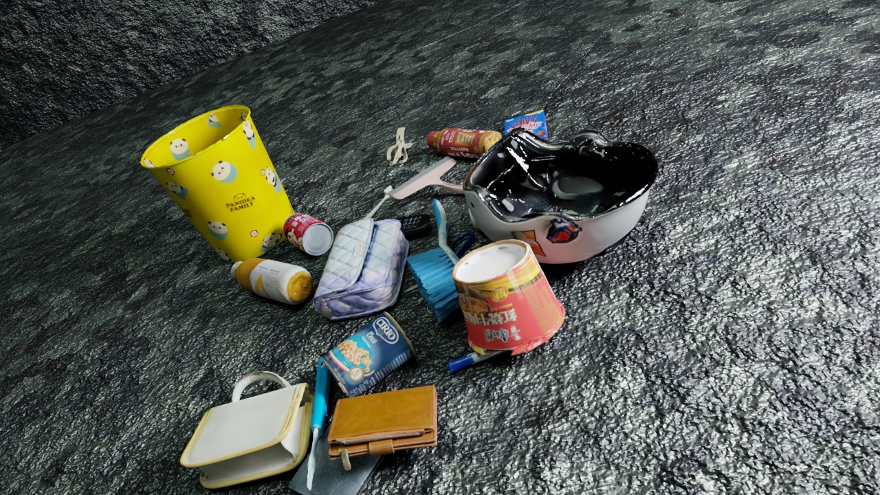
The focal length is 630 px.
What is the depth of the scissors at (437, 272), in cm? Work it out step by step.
Edge pixels: (407, 264), (476, 234)
True size across the line of sight ≈ 12.3 cm
Size in pixels = √((476 - 407)² + (264 - 234)²) = 75 px
Distance from the camera = focal length × true size / size in pixels = 630 × 12.3 / 75 = 103.3 cm
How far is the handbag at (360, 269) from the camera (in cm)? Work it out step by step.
Edge pixels: (361, 219), (360, 316)
True size across the line of sight ≈ 16.3 cm
Size in pixels = √((361 - 360)² + (316 - 219)²) = 97 px
Distance from the camera = focal length × true size / size in pixels = 630 × 16.3 / 97 = 105.9 cm
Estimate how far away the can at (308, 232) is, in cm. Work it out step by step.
Edge pixels: (286, 220), (331, 247)
True size across the line of sight ≈ 10.2 cm
Size in pixels = √((331 - 286)² + (247 - 220)²) = 52 px
Distance from the camera = focal length × true size / size in pixels = 630 × 10.2 / 52 = 123.6 cm
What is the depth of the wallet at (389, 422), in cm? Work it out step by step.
Edge pixels: (327, 437), (437, 420)
True size across the line of sight ≈ 13.6 cm
Size in pixels = √((437 - 327)² + (437 - 420)²) = 111 px
Distance from the camera = focal length × true size / size in pixels = 630 × 13.6 / 111 = 77.2 cm
